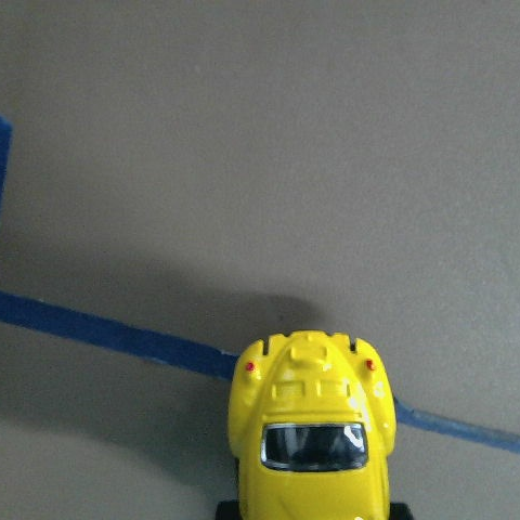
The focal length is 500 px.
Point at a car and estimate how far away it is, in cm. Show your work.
Location: (313, 419)
Endpoints: (228, 425), (395, 425)
Span in the image = 395 - 228 = 167 px
Physical span ~ 4.2 cm
Distance = focal length * physical span / span in the image = 500 * 4.2 / 167 = 12.6 cm
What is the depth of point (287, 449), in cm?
11.8
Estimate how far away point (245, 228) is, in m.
0.160
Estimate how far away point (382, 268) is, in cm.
16.1
